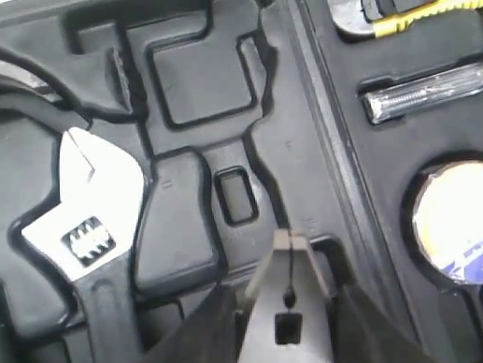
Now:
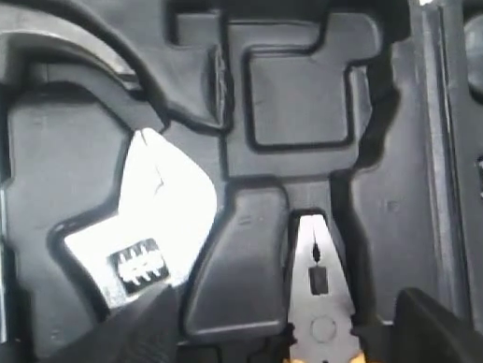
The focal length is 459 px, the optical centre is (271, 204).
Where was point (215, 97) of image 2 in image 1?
[121, 90]
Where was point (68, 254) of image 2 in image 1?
[27, 244]
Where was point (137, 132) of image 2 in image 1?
[65, 133]
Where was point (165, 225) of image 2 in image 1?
[102, 204]
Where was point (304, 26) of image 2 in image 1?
[192, 16]
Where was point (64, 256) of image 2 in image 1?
[24, 247]
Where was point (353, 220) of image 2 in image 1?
[260, 164]
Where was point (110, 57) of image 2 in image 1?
[26, 77]
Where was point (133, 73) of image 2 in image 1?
[45, 85]
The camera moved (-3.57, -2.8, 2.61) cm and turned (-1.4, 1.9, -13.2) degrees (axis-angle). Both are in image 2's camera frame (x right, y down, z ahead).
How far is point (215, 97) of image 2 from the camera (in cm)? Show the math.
Match in image 1: (121, 90)
Lens distortion: small
With the camera's turn undone = (121, 90) rotated by (1.4, -1.9, 13.2) degrees = (135, 43)
Shift in x = 135 - 215 = -80 px
Pixels from centre = 135 - 271 = -136 px
Depth = (focal length · move right - pixels from centre · move ahead) / shift = (459 · (-3.57) - (-136) · 2.61) / (-80) = (-1638.63 - (-354.96)) / (-80) = -1283.67 / (-80) = 16.0 cm
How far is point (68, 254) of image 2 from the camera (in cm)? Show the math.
Match in image 1: (27, 244)
Lens distortion: small
With the camera's turn undone = (27, 244) rotated by (1.4, -1.9, 13.2) degrees = (6, 174)
Shift in y = 174 - 254 = -80 px
Pixels from centre = 174 - 204 = -30 px
Depth = (focal length · move down - pixels from centre · move ahead) / shift = (459 · (-2.8) - (-30) · 2.61) / (-80) = (-1285.2 - (-78.3)) / (-80) = -1206.9 / (-80) = 15.1 cm
